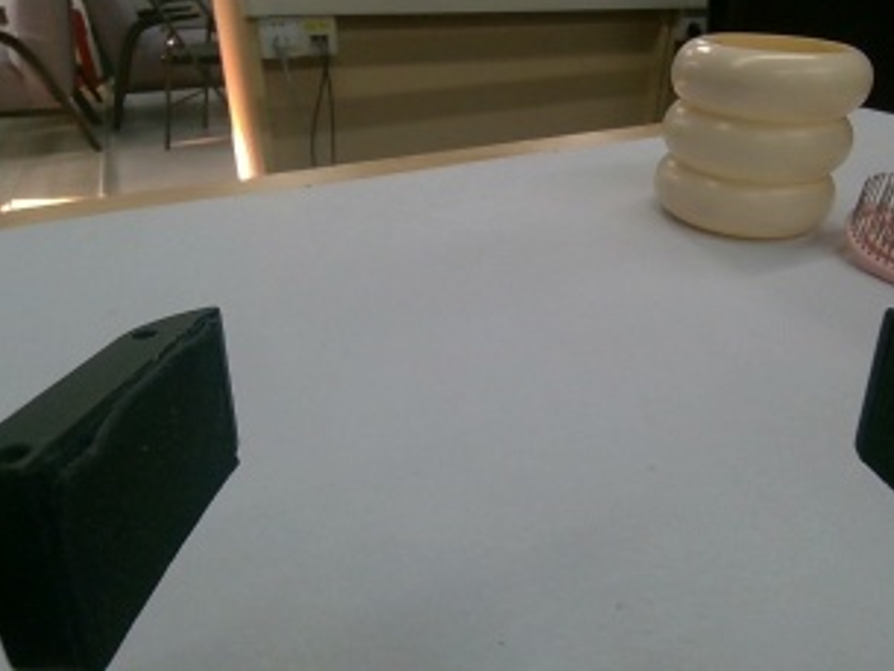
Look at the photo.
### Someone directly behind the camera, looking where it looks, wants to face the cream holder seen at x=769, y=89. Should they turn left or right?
Right.

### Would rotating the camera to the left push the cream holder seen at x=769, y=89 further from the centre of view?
Yes.

